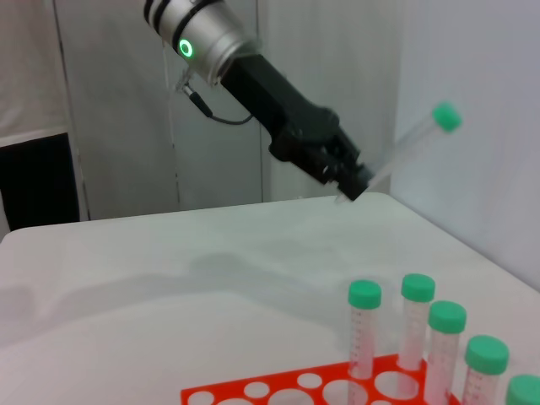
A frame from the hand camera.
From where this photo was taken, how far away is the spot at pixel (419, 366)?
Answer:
approx. 0.339 m
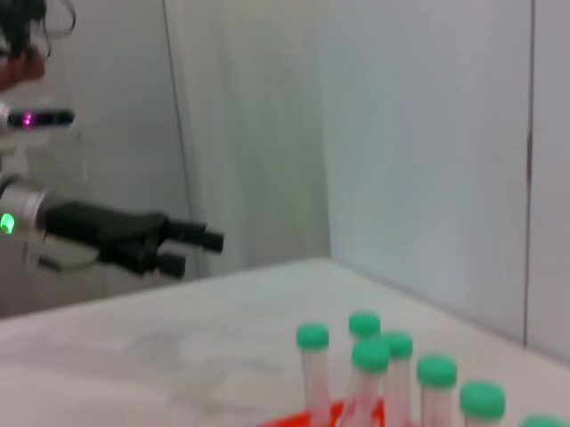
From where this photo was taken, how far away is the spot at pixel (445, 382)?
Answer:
approx. 0.278 m
